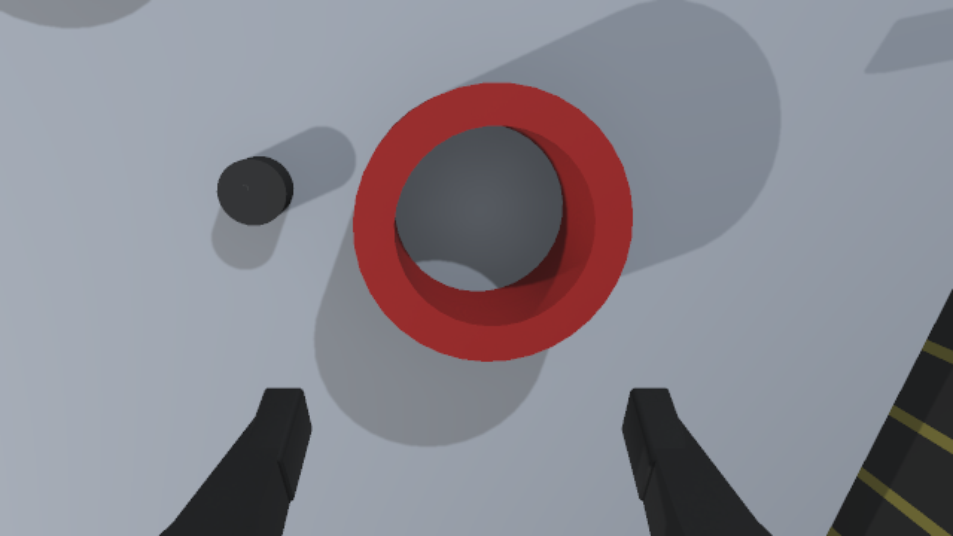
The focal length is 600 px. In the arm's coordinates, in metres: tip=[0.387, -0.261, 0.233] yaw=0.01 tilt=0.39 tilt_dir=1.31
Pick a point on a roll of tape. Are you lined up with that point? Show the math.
Roll of tape: pixel (544, 289)
Spot straight below the gripper: (434, 267)
Gap right in the image ≈ 0.045 m
Gap up in the image ≈ -0.003 m
Image right, in the arm's axes = (cos(yaw), sin(yaw)) = (cos(0.01), sin(0.01)) = (1.000, 0.010)
Image up, in the arm's axes = (-sin(yaw), cos(yaw)) = (-0.010, 1.000)
Move = gap right × image right + gap up × image up = 0.045 × (1.000, 0.010) + (-0.003) × (-0.010, 1.000) = (0.045, -0.003) m
Target = tip + move = (0.387, -0.261) + (0.045, -0.003) = (0.432, -0.264) m
Length of the move = √(0.045² + (-0.003)²) = 0.045 m
Lined up (within 0.02 m)? 0.045 ≥ 0.02, so no
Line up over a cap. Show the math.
Cap: pixel (255, 189)
Spot straight below the gripper: (434, 267)
Gap right in the image ≈ -0.072 m
Gap up in the image ≈ 0.038 m
Image right, in the arm's axes = (cos(yaw), sin(yaw)) = (cos(0.01), sin(0.01)) = (1.000, 0.010)
Image up, in the arm's axes = (-sin(yaw), cos(yaw)) = (-0.010, 1.000)
Move = gap right × image right + gap up × image up = -0.072 × (1.000, 0.010) + 0.038 × (-0.010, 1.000) = (-0.072, 0.037) m
Target = tip + move = (0.387, -0.261) + (-0.072, 0.037) = (0.315, -0.224) m
Length of the move = √((-0.072)² + 0.037²) = 0.081 m
Lined up before the move (within 0.02 m)? 0.081 ≥ 0.02, so no
